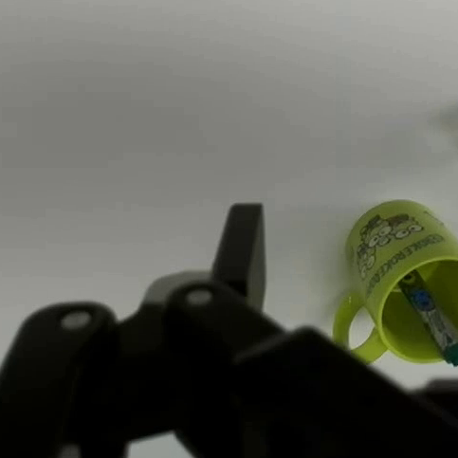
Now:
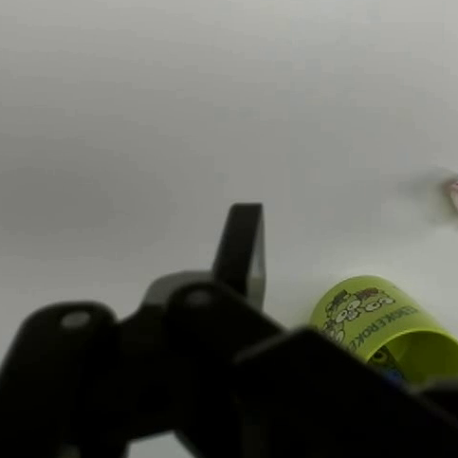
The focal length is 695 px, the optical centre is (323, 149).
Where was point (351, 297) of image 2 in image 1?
[383, 222]
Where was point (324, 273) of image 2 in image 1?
[358, 197]
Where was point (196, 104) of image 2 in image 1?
[232, 48]
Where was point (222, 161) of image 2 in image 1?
[259, 100]
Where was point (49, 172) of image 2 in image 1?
[101, 116]
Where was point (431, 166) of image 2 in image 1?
out of view
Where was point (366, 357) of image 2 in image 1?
[393, 282]
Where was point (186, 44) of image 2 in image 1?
out of view
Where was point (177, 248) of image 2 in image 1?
[221, 180]
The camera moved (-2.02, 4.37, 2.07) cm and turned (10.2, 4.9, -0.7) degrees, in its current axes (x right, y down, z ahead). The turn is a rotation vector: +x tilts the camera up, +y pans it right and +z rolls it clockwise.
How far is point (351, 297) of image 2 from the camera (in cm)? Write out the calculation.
Match in image 1: (383, 222)
Lens distortion: small
Corrected for the turn = (383, 222) rotated by (-10.2, -4.9, 0.7) degrees = (323, 351)
Disparity in y = 351 - 297 = 54 px
Pixels from centre = 351 - 149 = 202 px
Depth = (focal length * move down - pixels from centre * move ahead) / disparity = (695 * 4.37 - 202 * 2.07) / 54 = (3037.15 - 418.14) / 54 = 2619.01 / 54 = 48.5 cm
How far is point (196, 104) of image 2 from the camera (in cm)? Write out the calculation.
Match in image 1: (232, 48)
Lens distortion: small
Corrected for the turn = (232, 48) rotated by (-10.2, -4.9, 0.7) degrees = (172, 170)
Disparity in y = 170 - 104 = 66 px
Pixels from centre = 170 - 149 = 21 px
Depth = (focal length * move down - pixels from centre * move ahead) / disparity = (695 * 4.37 - 21 * 2.07) / 66 = (3037.15 - 43.47) / 66 = 2993.68 / 66 = 45.4 cm
